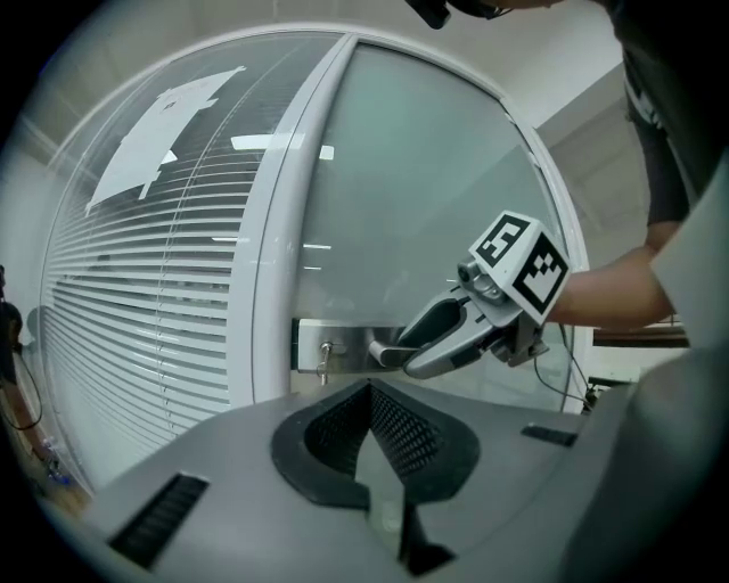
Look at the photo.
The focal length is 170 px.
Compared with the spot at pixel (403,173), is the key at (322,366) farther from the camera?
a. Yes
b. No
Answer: b
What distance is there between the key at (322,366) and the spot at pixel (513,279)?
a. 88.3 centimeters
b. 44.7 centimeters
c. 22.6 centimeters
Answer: c
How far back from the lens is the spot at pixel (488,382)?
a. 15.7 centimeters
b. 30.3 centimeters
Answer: b
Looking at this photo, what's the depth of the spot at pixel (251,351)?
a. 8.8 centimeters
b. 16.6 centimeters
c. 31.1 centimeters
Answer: b
